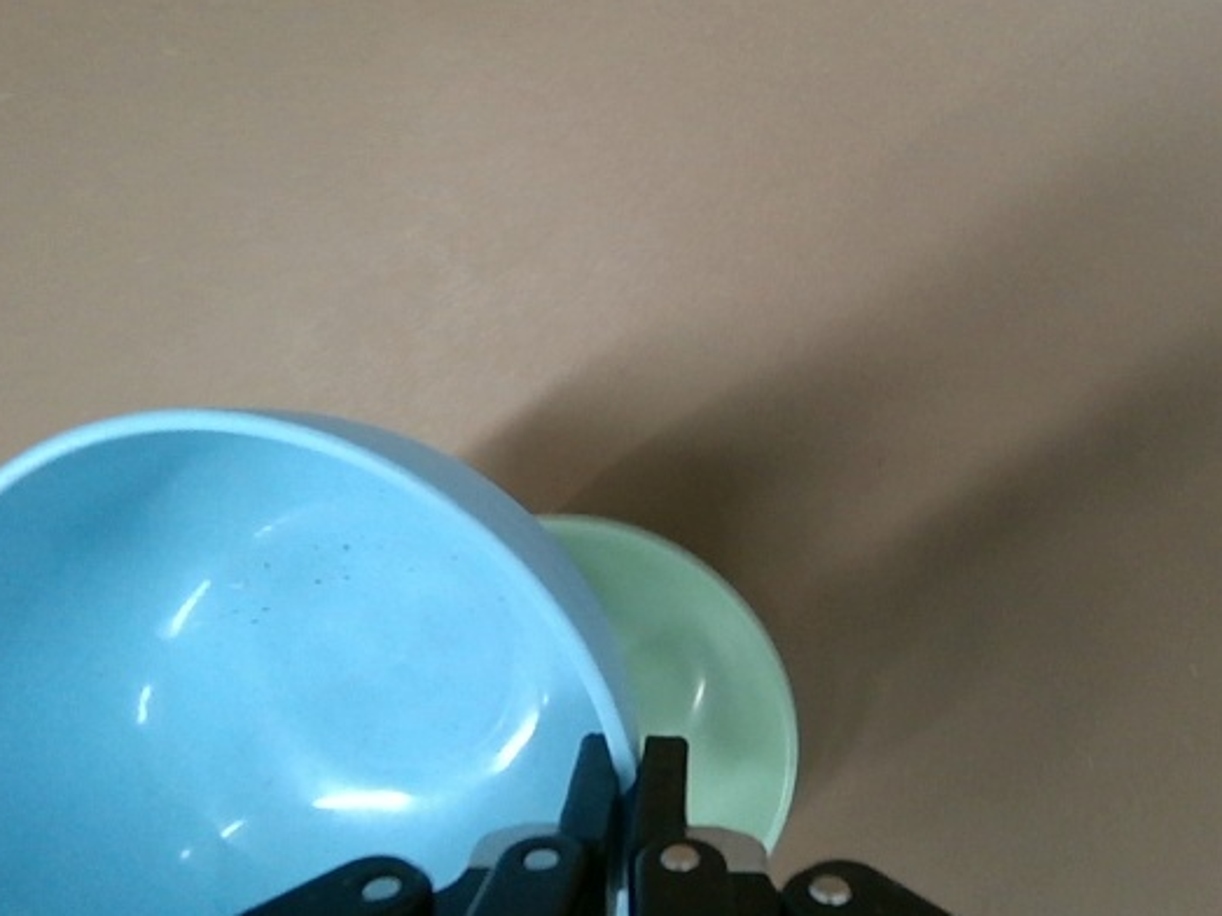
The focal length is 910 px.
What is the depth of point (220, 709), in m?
0.19
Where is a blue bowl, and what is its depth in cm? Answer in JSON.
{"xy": [253, 650], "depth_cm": 19.2}
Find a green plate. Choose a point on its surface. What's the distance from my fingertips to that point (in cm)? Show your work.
Where the fingertips would meet: at (632, 791), depth ≈ 16.4 cm
Green plate: at (699, 660), depth ≈ 28.3 cm
Ahead = object depth − fingertip depth = 28.3 − 16.4 = 11.9 cm
Right of the fingertips ≈ 1.4 cm
Down from the fingertips ≈ 0.4 cm
Total distance = √(ahead² + right² + down²) = √(11.9² + 1.4² + 0.4²) = 12.0 cm
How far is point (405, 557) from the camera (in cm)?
18.7
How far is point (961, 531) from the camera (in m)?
0.30
